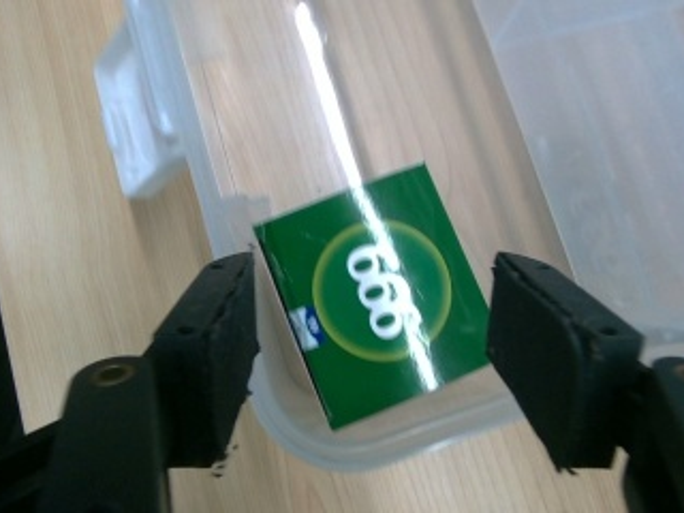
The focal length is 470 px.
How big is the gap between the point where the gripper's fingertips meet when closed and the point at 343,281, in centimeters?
7.0

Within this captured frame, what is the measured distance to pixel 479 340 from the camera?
0.592 ft

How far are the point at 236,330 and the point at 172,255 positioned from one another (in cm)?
18.9

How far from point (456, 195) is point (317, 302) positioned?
0.436ft

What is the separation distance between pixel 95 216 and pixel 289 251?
0.454 feet

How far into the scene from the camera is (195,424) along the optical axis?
0.07m

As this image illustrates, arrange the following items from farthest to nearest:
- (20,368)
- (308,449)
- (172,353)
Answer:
(20,368) → (308,449) → (172,353)

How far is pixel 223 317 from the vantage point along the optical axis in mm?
76

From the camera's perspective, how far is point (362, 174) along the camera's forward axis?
0.891 feet

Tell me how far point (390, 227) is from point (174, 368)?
0.13 metres

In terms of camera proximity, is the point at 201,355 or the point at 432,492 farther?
the point at 432,492

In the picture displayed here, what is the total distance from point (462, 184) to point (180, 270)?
0.555 feet

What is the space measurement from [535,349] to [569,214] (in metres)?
0.22

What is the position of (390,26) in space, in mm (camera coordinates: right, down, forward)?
(30, -144, 290)

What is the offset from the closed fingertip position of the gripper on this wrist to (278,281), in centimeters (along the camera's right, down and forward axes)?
(-3.2, 0.3, 6.9)

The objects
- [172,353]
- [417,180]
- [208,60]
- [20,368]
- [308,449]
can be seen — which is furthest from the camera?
[208,60]

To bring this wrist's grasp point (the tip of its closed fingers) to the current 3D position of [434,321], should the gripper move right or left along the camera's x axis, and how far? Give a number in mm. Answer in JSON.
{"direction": "right", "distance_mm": 29}

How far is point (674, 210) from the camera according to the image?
0.29m

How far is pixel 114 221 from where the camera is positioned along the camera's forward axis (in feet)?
0.84

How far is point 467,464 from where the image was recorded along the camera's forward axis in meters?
0.25

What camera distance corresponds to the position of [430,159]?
0.909 feet

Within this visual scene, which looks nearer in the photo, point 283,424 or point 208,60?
point 283,424

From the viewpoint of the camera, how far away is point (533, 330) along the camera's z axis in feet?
0.28

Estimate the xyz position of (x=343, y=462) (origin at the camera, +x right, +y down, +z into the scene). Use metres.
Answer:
(0.000, 0.069, 0.154)

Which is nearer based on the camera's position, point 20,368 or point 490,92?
point 20,368

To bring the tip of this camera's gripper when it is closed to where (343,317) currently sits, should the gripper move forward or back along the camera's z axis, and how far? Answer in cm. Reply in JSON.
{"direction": "forward", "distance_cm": 6.7}

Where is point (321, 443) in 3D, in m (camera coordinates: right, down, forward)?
(-0.007, 0.063, 0.156)
